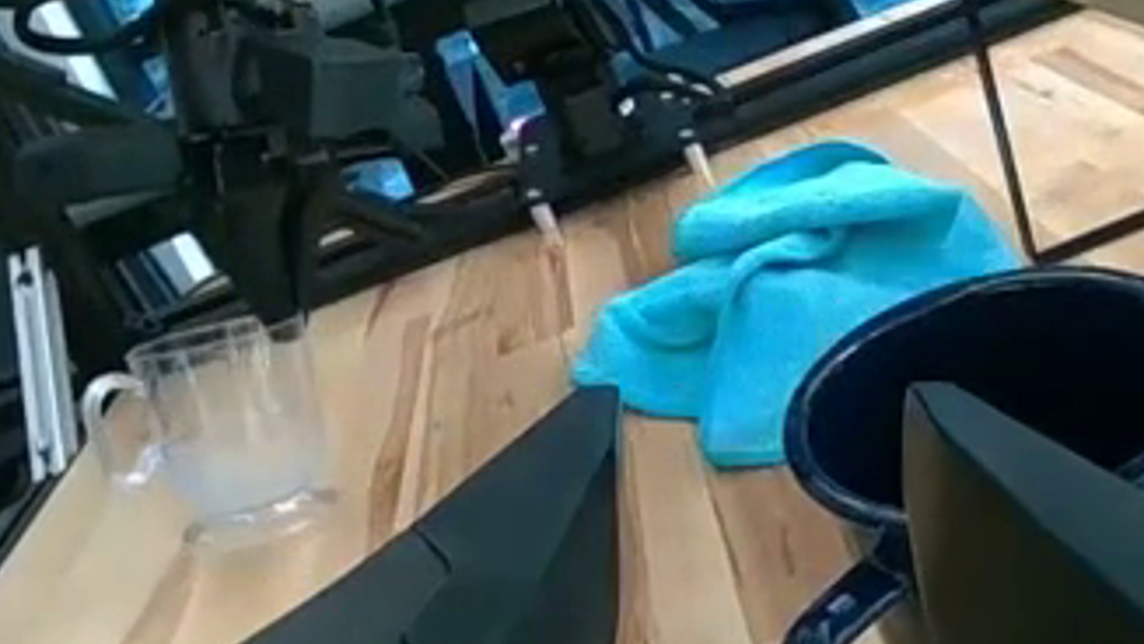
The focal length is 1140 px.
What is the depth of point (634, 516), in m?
0.428
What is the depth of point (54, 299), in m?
0.738
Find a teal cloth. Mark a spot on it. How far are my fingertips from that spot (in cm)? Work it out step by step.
Where the fingertips would meet: pixel (778, 430), depth ≈ 10.9 cm
Teal cloth: pixel (830, 232), depth ≈ 53.1 cm
Forward = object depth - fingertip depth = 53.1 - 10.9 = 42.2 cm
Right of the fingertips ≈ 6.5 cm
Down from the fingertips ≈ -2.0 cm
Straight-line distance = sqrt(forward^2 + right^2 + down^2) = sqrt(42.2^2 + 6.5^2 + (-2.0)^2) = 42.7 cm
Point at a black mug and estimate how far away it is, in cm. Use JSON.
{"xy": [1086, 351], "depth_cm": 29.7}
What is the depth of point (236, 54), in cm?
44.9
